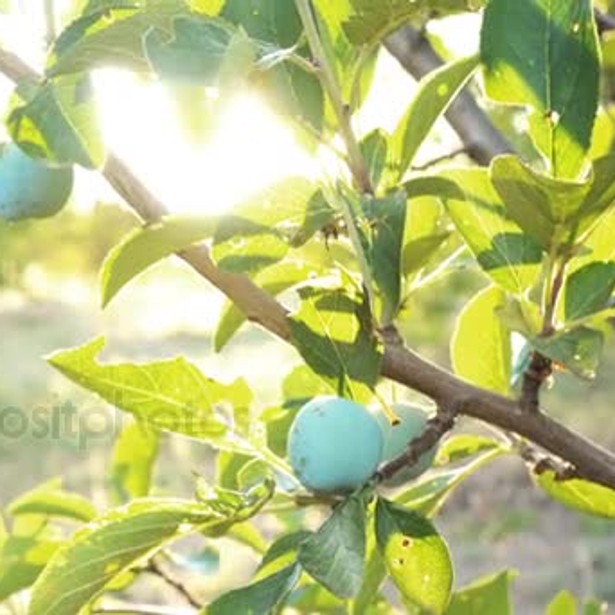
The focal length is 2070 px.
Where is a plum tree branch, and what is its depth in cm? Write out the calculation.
Position in the image: (463, 103)
Opposite edges: (396, 31), (497, 155)
Size in the image = sqrt((497 - 396)**2 + (155 - 31)**2) = 160 px
True size ~ 6.9 cm
Depth = focal length * true size / size in the image = 2070 * 6.9 / 160 = 89.3 cm
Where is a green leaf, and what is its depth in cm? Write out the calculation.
Position in the image: (164, 394)
Opposite edges: (49, 356), (245, 421)
Size in the image = sqrt((245 - 49)**2 + (421 - 356)**2) = 206 px
True size ~ 6.5 cm
Depth = focal length * true size / size in the image = 2070 * 6.5 / 206 = 65.3 cm
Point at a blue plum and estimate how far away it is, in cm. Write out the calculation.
Position in the image: (333, 445)
Opposite edges: (333, 491), (335, 398)
Size in the image = sqrt((335 - 333)**2 + (491 - 398)**2) = 93 px
True size ~ 2.8 cm
Depth = focal length * true size / size in the image = 2070 * 2.8 / 93 = 62.3 cm
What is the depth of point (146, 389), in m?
0.651
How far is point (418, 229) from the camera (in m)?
0.677
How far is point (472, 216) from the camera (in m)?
0.634
